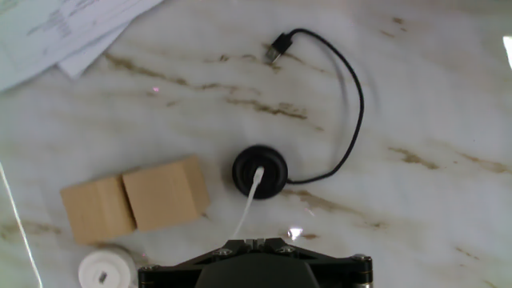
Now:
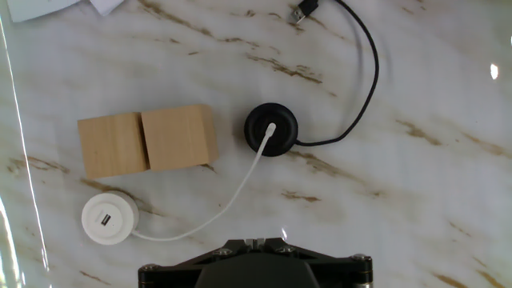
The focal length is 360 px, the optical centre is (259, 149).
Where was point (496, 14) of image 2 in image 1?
[483, 27]
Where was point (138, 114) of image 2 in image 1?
[120, 178]
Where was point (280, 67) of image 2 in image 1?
[262, 107]
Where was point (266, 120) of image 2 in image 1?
[253, 164]
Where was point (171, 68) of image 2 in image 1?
[152, 120]
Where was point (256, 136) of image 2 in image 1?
[245, 181]
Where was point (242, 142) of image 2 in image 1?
[232, 186]
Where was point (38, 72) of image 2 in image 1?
[20, 138]
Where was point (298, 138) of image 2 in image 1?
[289, 177]
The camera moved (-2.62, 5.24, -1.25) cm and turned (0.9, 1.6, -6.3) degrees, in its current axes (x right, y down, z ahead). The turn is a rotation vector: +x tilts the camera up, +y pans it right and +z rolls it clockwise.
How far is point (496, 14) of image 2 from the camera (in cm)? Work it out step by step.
Same point in image 1: (483, 27)
Lens distortion: small
With the camera's turn undone = (483, 27) rotated by (-0.9, -1.6, 6.3) degrees = (480, 59)
Shift in y = 59 - 14 = 45 px
Pixels from centre = 59 - 149 = -90 px
Depth = (focal length * move down - pixels from centre * move ahead) / shift = (360 * 5.24 - (-90) * (-1.25)) / 45 = (1886.4 - 112.5) / 45 = 1773.9 / 45 = 39.4 cm
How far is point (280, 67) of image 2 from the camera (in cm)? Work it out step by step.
Same point in image 1: (262, 107)
Lens distortion: small
With the camera's turn undone = (262, 107) rotated by (-0.9, -1.6, 6.3) degrees = (256, 113)
Shift in y = 113 - 67 = 46 px
Pixels from centre = 113 - 149 = -36 px
Depth = (focal length * move down - pixels from centre * move ahead) / shift = (360 * 5.24 - (-36) * (-1.25)) / 46 = (1886.4 - 45) / 46 = 1841.4 / 46 = 40.0 cm
